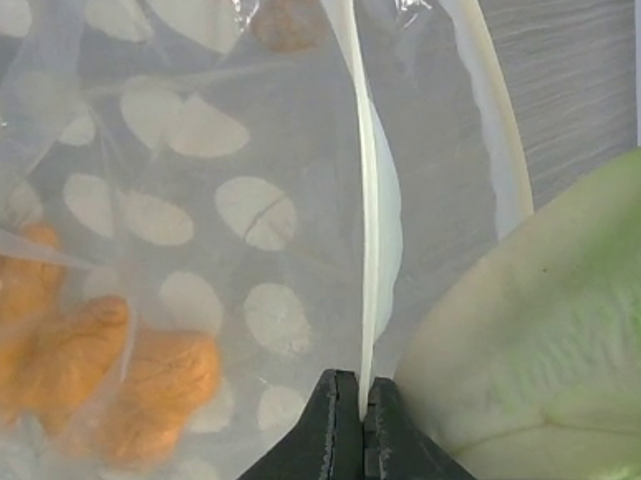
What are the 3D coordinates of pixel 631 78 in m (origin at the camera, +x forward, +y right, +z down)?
(0.722, 0.351, -0.182)

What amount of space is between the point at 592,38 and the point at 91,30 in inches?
20.10

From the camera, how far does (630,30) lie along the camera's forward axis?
0.706 metres

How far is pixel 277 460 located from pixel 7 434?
25.9 cm

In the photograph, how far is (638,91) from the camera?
0.754 m

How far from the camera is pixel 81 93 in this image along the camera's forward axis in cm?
32.9

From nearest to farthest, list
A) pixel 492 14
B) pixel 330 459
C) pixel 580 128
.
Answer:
pixel 330 459
pixel 492 14
pixel 580 128

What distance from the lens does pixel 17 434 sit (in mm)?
300

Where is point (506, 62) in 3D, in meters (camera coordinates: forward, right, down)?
(0.557, 0.158, -0.151)

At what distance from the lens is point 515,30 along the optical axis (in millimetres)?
565

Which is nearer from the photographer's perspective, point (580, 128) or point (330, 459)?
point (330, 459)

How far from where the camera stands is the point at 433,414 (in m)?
0.129

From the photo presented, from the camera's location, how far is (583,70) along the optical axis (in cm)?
64.6

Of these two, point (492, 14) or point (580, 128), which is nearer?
point (492, 14)

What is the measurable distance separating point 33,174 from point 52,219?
2.2cm

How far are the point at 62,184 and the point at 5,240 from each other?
0.037m

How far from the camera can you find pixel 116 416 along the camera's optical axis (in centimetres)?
28.8

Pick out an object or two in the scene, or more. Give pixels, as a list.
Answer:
- whitish zipper [373,199]
